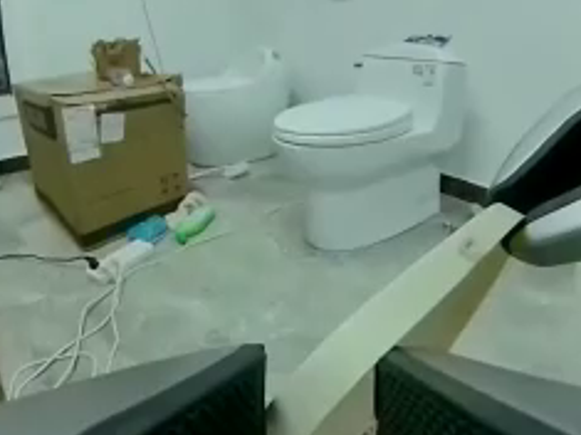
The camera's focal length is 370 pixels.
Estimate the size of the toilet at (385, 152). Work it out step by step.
Real span ≈ 68.8 cm
Edges: (356, 67), (410, 226)
Apparent span = sqrt((410 - 356)^2 + (226 - 67)^2) = 168 px
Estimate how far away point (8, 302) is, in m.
0.925
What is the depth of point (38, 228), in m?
1.354
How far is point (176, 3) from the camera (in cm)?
234.6
